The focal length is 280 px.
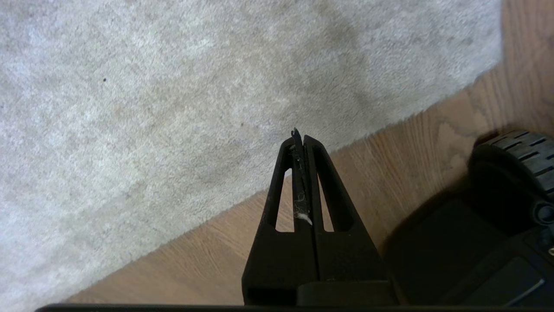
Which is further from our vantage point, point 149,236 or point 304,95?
point 149,236

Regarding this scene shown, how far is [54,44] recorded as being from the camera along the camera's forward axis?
0.273m

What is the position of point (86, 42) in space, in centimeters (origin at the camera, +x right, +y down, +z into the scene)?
(-18.8, -11.5, 27.6)

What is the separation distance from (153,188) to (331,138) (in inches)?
10.09

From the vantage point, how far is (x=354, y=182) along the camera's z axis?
46.0 centimetres

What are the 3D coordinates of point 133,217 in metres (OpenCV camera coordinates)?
(-0.212, 0.086, 0.413)

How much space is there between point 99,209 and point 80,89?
0.588 ft

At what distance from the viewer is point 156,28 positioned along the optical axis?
279 millimetres

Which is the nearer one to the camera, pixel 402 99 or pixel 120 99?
pixel 120 99

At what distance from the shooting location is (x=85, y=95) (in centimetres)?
30.4

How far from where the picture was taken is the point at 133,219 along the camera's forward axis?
0.415 metres

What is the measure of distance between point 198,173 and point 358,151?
235 mm

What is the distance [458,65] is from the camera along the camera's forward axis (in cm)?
35.1

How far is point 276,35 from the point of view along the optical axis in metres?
0.303

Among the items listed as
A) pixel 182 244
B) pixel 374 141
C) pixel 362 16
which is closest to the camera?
pixel 362 16

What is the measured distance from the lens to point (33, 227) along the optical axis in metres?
0.393

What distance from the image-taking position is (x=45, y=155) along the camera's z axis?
33.5 cm

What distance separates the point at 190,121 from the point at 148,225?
0.191 meters

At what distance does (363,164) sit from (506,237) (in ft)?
0.660

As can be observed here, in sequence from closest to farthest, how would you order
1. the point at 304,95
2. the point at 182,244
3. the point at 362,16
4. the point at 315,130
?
the point at 362,16, the point at 304,95, the point at 315,130, the point at 182,244

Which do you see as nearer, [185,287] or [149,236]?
[149,236]

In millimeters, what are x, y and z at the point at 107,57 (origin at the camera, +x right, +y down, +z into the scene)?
(-174, -104, 287)

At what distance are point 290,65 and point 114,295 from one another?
1.709ft
